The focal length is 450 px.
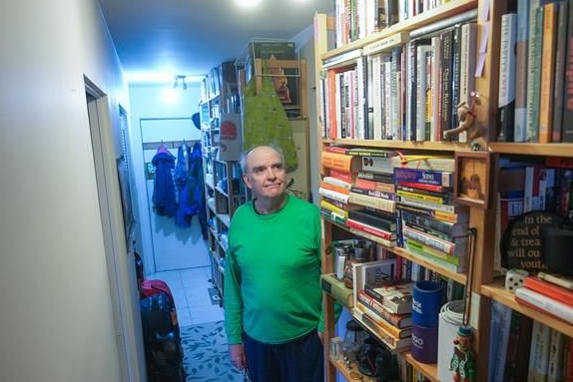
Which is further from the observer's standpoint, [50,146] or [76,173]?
[76,173]

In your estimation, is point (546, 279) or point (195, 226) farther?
point (195, 226)

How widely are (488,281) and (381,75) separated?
0.71 metres

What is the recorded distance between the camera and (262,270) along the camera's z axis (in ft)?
6.87

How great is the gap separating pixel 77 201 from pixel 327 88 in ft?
3.25

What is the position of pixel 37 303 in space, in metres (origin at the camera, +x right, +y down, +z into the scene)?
(-0.45, 0.21, 0.81)

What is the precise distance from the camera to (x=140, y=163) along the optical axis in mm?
6273

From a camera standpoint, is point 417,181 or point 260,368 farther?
point 260,368

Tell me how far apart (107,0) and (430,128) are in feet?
6.38

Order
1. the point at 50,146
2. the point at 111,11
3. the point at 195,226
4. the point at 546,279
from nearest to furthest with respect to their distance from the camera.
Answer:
the point at 546,279 → the point at 50,146 → the point at 111,11 → the point at 195,226

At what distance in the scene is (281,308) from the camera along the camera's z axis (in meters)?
2.09

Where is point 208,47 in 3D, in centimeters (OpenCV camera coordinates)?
(-63, -116, 375)

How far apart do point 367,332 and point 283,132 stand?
1.58 metres

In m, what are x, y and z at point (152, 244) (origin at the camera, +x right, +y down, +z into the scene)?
(-1.91, 0.79, 6.38)

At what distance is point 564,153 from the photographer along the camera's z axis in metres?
0.80

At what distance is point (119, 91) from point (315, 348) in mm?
2890

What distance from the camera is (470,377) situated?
39.5 inches

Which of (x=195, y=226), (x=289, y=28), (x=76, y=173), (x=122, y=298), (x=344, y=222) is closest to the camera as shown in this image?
(x=76, y=173)

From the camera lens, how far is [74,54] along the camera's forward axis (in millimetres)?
1450

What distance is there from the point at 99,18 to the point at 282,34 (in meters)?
1.37

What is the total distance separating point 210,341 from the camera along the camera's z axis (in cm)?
412

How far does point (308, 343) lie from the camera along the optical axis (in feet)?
7.10

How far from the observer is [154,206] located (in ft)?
20.6
